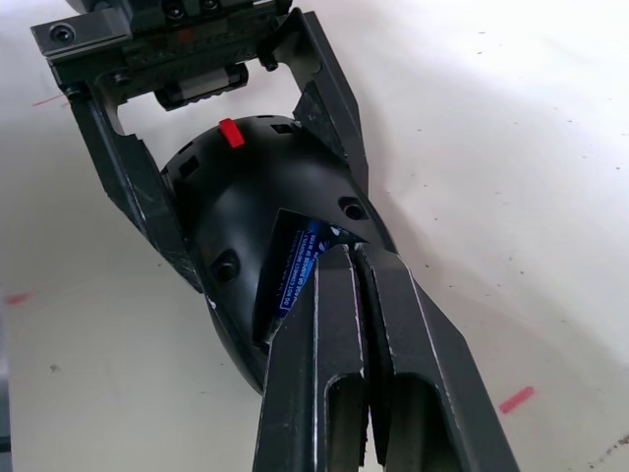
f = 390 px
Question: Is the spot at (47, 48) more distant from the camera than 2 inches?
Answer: yep

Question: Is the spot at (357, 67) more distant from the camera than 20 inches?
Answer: nope

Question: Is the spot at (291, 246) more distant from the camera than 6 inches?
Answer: nope

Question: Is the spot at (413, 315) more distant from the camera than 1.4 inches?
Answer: yep

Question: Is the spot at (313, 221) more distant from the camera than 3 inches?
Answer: yep

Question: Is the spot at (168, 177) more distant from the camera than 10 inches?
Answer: nope

